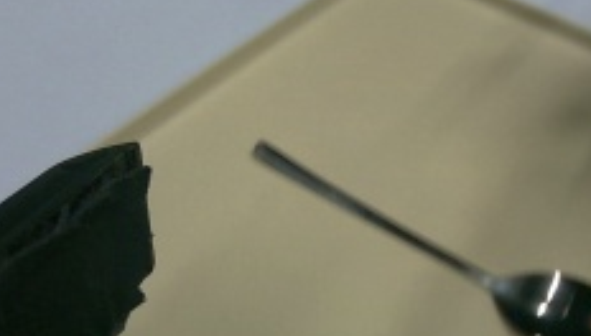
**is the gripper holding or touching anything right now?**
nothing that i can see

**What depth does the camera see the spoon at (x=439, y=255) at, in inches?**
9.9 inches

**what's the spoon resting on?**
the spoon is on the tan tray.

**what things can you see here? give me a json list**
["spoon", "tan tray", "dark gripper finger", "pale grey surface"]

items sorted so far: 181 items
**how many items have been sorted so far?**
181 items

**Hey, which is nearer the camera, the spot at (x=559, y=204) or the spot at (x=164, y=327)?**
the spot at (x=164, y=327)

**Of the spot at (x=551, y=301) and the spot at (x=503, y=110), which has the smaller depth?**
the spot at (x=551, y=301)

